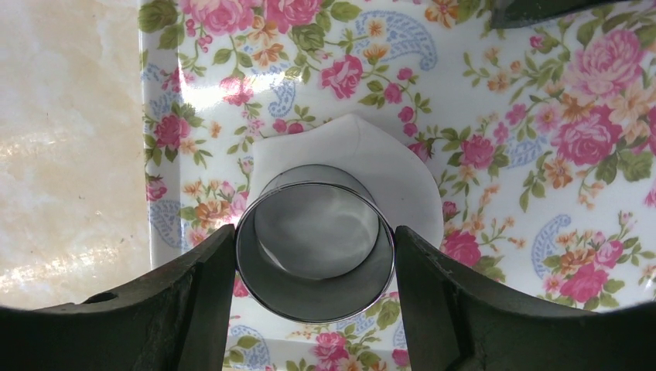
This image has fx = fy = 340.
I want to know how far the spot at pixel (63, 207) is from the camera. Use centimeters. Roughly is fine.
18
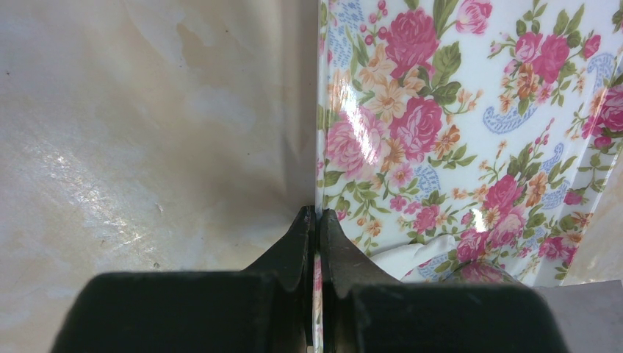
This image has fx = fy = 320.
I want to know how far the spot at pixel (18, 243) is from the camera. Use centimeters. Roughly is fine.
11
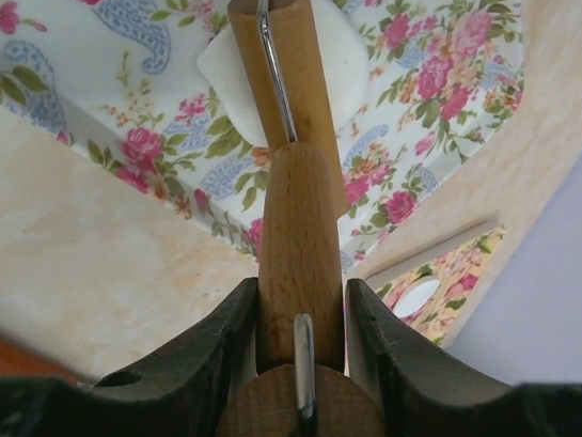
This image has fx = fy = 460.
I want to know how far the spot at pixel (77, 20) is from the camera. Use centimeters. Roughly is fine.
16
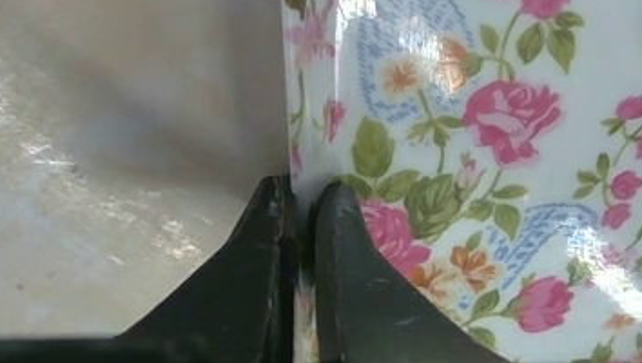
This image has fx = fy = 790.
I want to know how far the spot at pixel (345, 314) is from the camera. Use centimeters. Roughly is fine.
9
